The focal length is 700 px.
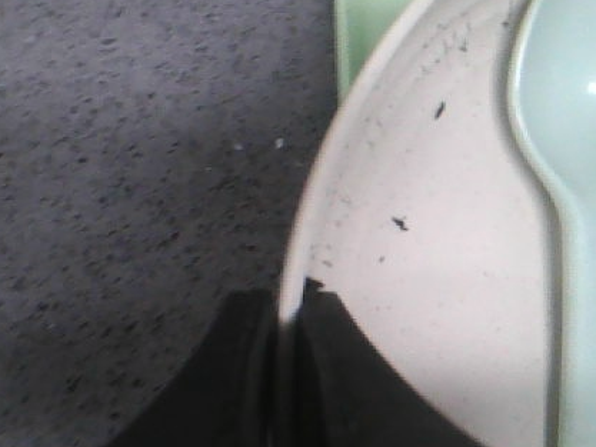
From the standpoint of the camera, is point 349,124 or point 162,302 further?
point 162,302

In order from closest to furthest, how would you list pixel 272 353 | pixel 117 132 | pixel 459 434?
pixel 459 434, pixel 272 353, pixel 117 132

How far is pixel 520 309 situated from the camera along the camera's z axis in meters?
0.174

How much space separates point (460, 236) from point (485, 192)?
0.53 inches

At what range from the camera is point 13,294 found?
217 millimetres

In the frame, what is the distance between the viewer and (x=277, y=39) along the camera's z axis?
0.262 meters

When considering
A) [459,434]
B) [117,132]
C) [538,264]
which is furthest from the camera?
[117,132]

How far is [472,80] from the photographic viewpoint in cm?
16.5

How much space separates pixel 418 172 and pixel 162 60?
0.126 meters

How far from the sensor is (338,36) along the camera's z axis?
10.18 inches

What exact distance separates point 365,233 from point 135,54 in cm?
13.5

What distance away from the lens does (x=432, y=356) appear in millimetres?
158

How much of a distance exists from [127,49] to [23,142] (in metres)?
0.049

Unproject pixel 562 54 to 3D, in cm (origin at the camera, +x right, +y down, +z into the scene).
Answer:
(6.5, -4.2, 17.2)

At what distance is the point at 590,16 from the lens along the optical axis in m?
0.172

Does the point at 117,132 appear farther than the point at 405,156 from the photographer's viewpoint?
Yes

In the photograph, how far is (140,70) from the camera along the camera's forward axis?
243 mm

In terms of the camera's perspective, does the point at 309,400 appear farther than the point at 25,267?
No

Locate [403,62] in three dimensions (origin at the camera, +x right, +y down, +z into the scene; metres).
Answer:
(0.022, -0.034, 0.147)

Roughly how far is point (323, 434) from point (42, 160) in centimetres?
17.5

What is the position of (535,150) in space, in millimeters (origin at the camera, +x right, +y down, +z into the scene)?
(58, -18, 172)

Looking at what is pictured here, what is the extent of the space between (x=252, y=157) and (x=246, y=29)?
0.164ft

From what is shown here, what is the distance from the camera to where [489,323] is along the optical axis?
16.8 centimetres
